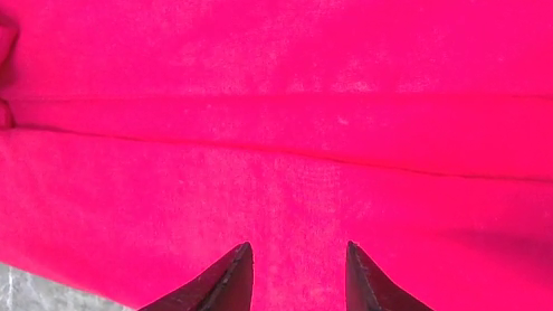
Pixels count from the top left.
Q1. how much distance between gripper fingers and the fabric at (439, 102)
Report lengths in inches.
A1. 3.1 in

